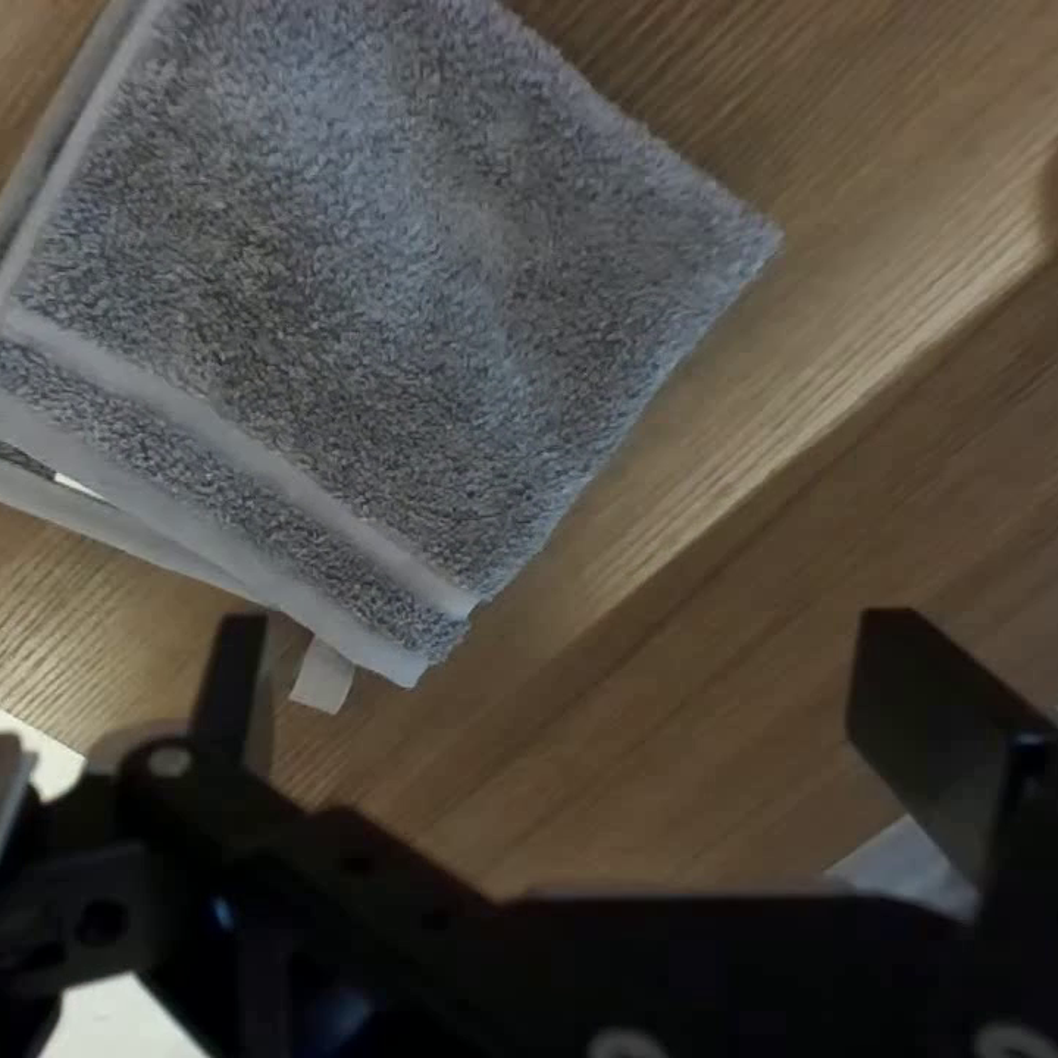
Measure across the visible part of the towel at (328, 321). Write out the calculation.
Physical size ≈ 18.9 cm
Edge pixels: (50, 102), (568, 511)
Apparent size = sqrt((568 - 50)^2 + (511 - 102)^2) = 660 px
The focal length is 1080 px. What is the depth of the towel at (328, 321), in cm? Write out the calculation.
Depth = focal length * physical size / apparent size = 1080 * 18.9 / 660 = 30.9 cm
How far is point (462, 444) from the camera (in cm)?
33.0
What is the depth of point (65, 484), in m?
0.323
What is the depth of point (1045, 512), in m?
0.370
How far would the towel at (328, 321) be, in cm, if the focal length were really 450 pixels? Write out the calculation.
Depth = focal length * physical size / apparent size = 450 * 18.9 / 660 = 12.9 cm
